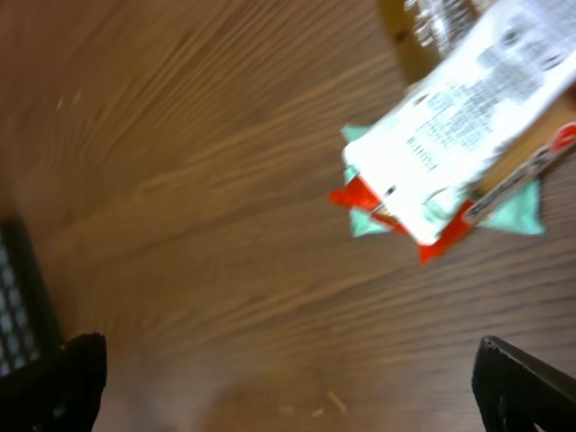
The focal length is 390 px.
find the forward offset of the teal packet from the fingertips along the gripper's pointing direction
15.1 cm

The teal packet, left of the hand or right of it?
Right

